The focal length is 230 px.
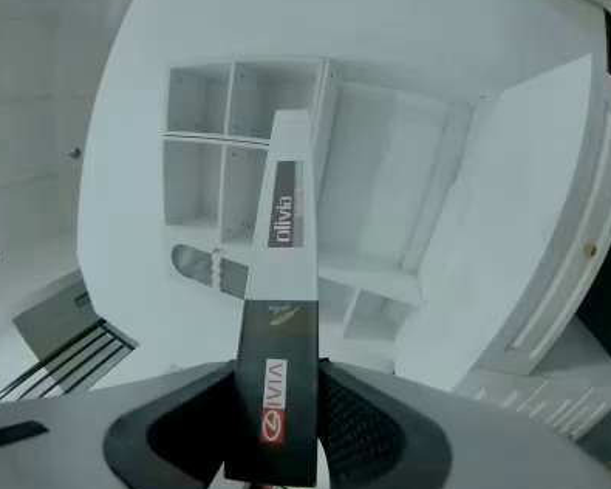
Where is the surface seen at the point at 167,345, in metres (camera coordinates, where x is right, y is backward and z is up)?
(-1.180, -1.742, -0.896)

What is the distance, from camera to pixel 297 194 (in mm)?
136

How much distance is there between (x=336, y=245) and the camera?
1047 millimetres

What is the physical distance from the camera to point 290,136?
0.555 feet

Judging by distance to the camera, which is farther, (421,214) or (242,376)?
(421,214)

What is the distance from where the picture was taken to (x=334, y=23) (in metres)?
0.662

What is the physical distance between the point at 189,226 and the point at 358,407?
1074 millimetres

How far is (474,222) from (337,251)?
56.1 cm

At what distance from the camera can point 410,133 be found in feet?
2.637

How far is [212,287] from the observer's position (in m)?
0.998

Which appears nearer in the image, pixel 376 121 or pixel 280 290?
pixel 280 290

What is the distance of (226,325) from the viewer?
1385 millimetres

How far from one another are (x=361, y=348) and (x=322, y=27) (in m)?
1.259

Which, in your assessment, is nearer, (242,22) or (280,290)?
(280,290)

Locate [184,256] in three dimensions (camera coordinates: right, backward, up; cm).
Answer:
(-56.8, -101.5, -5.7)

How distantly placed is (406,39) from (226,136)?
0.685 meters

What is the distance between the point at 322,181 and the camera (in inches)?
37.74
